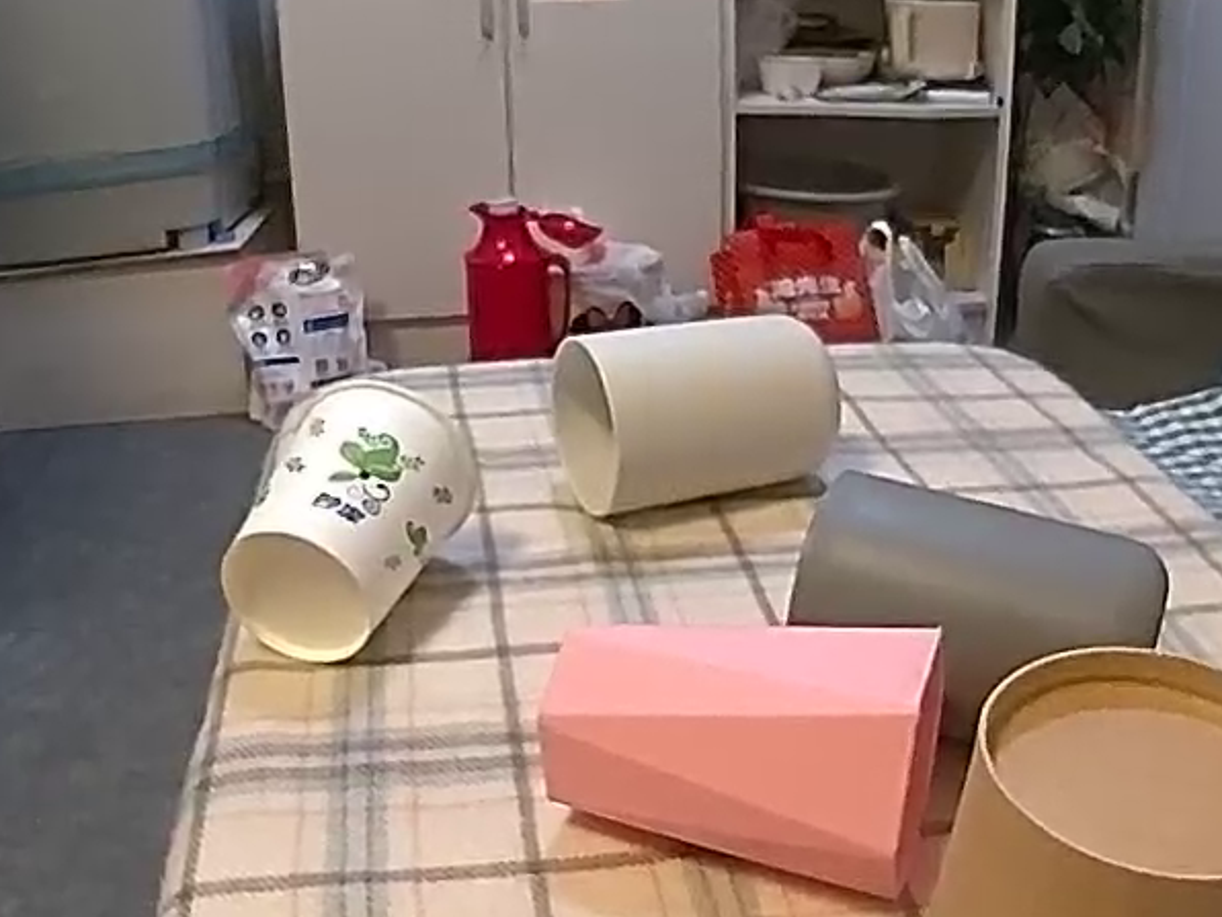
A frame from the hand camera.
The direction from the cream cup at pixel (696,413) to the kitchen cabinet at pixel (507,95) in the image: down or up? up
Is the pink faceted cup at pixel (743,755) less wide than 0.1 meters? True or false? true
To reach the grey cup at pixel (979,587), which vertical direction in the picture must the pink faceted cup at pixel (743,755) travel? up
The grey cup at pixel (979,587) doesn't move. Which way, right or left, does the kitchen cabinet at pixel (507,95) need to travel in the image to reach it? right
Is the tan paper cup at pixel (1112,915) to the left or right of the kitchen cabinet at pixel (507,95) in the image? right
